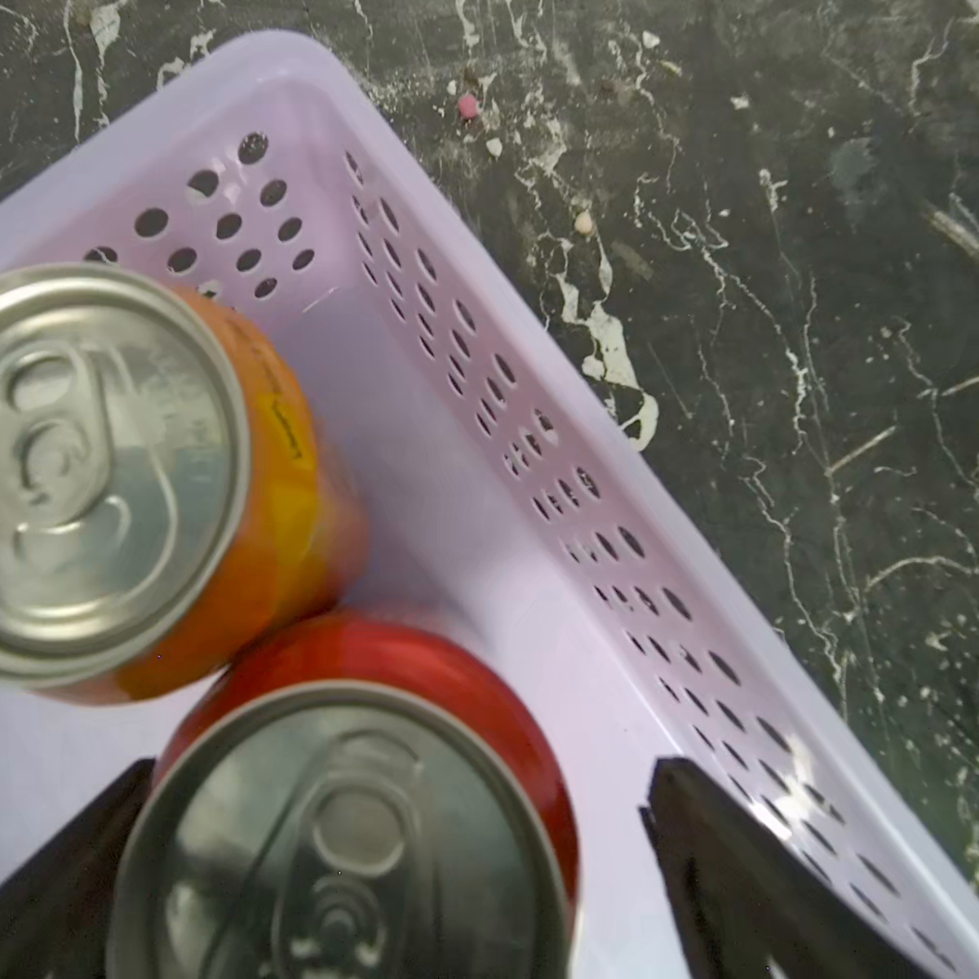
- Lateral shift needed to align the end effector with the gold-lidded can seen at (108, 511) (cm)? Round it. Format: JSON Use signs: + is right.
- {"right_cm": -4}
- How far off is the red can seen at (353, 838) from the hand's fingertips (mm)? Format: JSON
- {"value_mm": 32}
